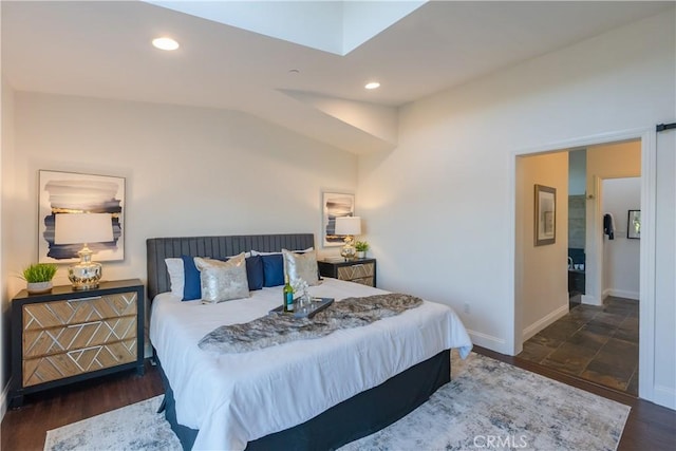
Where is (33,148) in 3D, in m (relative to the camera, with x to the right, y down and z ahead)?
(-2.72, -0.69, 2.94)

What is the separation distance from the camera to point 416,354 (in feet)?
8.13

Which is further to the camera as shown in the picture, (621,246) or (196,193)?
(621,246)

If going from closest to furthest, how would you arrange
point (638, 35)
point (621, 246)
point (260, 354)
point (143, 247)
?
point (260, 354) → point (638, 35) → point (143, 247) → point (621, 246)

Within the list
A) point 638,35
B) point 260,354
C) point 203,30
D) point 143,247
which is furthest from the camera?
point 143,247

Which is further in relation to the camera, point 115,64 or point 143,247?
point 143,247

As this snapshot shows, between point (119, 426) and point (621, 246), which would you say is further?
point (621, 246)

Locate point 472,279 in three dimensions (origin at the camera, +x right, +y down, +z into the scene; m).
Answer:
(1.59, 0.64, 3.88)

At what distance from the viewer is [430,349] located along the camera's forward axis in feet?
8.52

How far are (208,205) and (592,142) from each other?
397 centimetres

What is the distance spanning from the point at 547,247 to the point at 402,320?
125 inches

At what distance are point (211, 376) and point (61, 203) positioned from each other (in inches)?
99.6

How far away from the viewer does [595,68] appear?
9.63 feet

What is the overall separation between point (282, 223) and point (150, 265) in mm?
1695

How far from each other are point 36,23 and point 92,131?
4.25 ft

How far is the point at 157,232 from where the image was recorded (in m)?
3.56

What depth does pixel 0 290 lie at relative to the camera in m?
2.45

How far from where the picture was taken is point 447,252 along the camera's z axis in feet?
13.6

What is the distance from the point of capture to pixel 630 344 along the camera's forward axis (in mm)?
3787

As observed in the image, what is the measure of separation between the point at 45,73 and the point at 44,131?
0.58 meters

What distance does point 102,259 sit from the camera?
322 centimetres

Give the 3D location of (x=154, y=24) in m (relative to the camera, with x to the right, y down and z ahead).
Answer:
(-1.21, -1.33, 2.17)

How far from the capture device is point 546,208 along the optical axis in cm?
442
